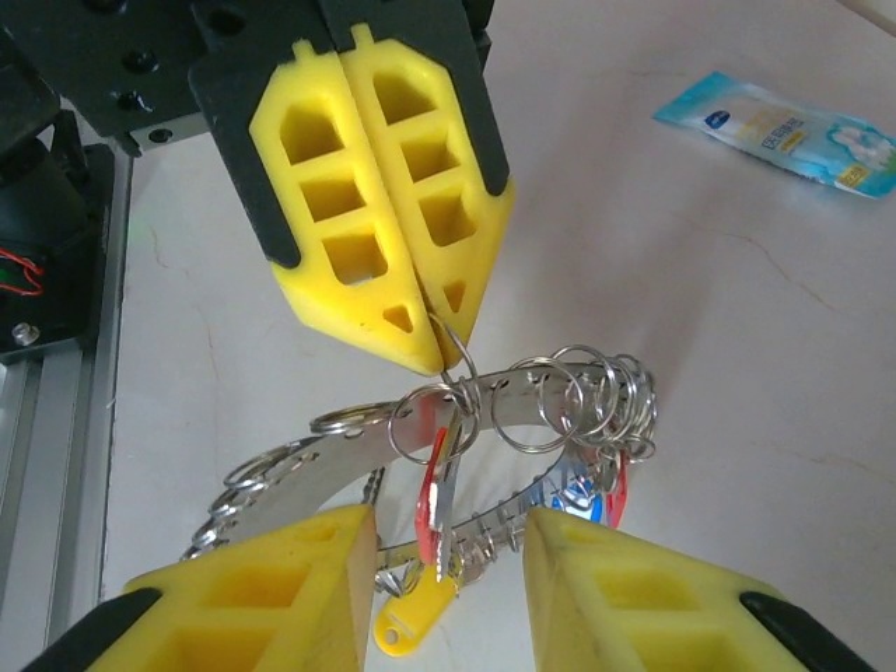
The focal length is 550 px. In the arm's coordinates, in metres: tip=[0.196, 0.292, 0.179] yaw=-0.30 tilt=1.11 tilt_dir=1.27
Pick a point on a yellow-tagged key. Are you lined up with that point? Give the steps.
Yellow-tagged key: pixel (409, 616)
Where the gripper would land, going straight down: (449, 655)
Offset right in the picture ≈ -0.016 m
Offset up in the picture ≈ 0.013 m
Picture right, in the arm's axes = (cos(yaw), sin(yaw)) = (cos(-0.30), sin(-0.30)) = (0.955, -0.296)
Picture up, in the arm's axes = (-sin(yaw), cos(yaw)) = (0.296, 0.955)
Move = offset right × picture right + offset up × picture up = -0.016 × (0.955, -0.296) + 0.013 × (0.296, 0.955) = (-0.011, 0.017) m
Goal = tip + move = (0.196, 0.292) + (-0.011, 0.017) = (0.185, 0.309) m
Distance to move = √((-0.011)² + 0.017²) = 0.02025 m
Lined up (within 0.02 m)? 0.02025 ≥ 0.02, so no
